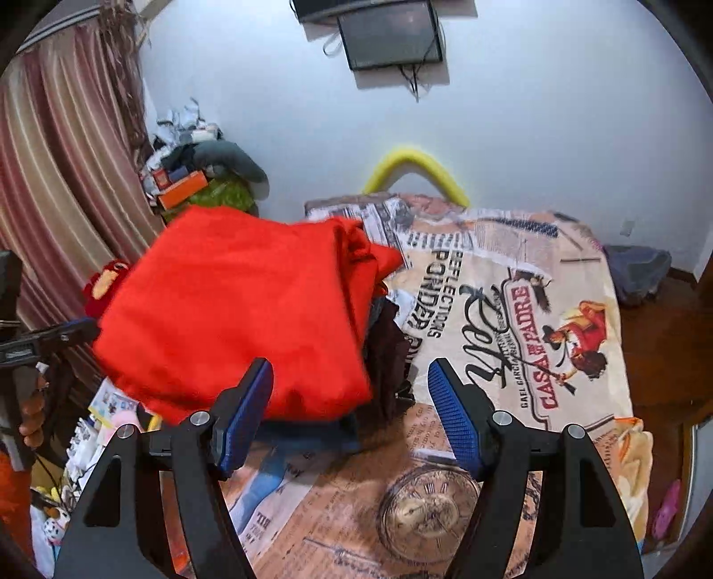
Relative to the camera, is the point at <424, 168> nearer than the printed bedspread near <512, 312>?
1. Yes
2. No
2
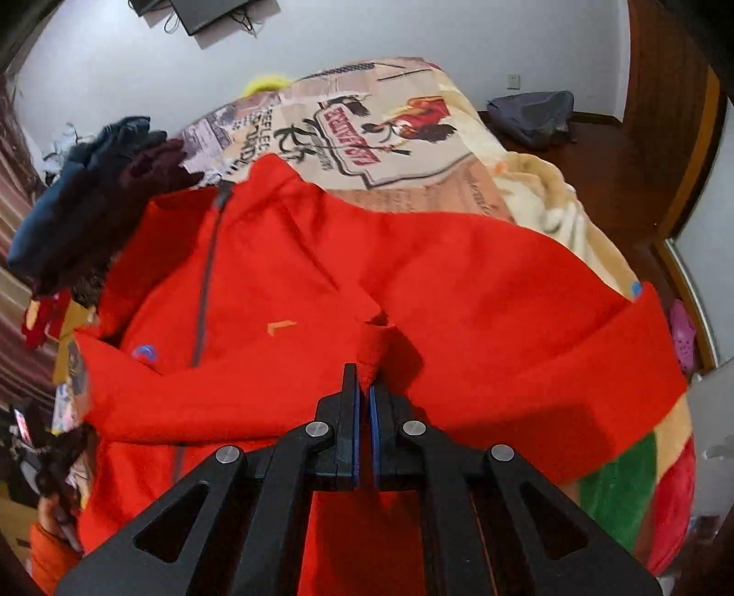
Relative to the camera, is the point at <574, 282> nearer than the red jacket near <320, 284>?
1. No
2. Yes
2
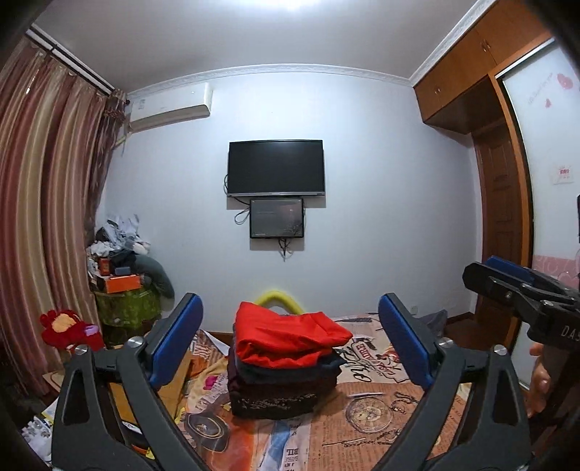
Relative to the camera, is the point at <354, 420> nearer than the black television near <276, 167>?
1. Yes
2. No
1
